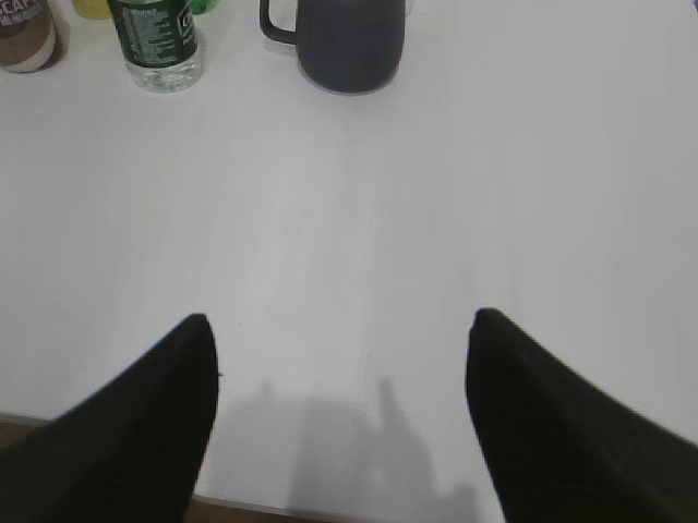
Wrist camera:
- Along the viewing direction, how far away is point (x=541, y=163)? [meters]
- 0.399 m.
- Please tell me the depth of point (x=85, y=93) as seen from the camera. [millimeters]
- 426 mm.
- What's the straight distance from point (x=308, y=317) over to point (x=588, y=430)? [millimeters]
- 254 mm.
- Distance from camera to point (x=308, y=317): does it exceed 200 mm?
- Yes.
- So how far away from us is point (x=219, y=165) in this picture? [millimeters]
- 387 mm.
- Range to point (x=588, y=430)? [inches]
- 2.9 in.
